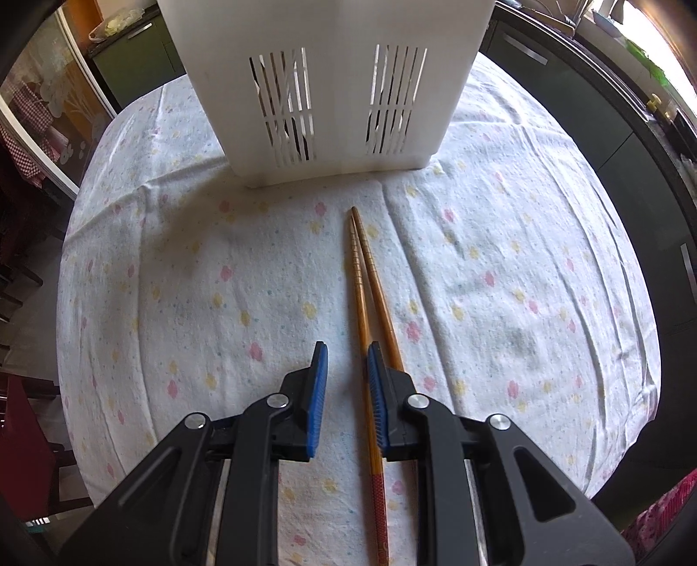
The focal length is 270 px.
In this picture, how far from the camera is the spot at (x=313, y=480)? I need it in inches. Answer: Approximately 4.5 inches.
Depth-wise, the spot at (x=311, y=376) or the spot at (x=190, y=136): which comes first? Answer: The spot at (x=311, y=376) sits closer.
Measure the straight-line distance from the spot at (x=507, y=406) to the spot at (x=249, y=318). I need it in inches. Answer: approx 6.3 inches
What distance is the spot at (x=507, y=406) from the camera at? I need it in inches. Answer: It's roughly 5.0 inches from the lens.
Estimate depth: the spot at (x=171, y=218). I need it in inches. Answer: The camera is 6.3 inches from the spot at (x=171, y=218).
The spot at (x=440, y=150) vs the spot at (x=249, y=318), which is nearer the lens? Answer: The spot at (x=249, y=318), by the look of it.
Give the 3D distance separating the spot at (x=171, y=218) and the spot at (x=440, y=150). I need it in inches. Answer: Approximately 8.1 inches.
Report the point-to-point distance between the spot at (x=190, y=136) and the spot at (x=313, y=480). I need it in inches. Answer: The distance is about 11.1 inches.
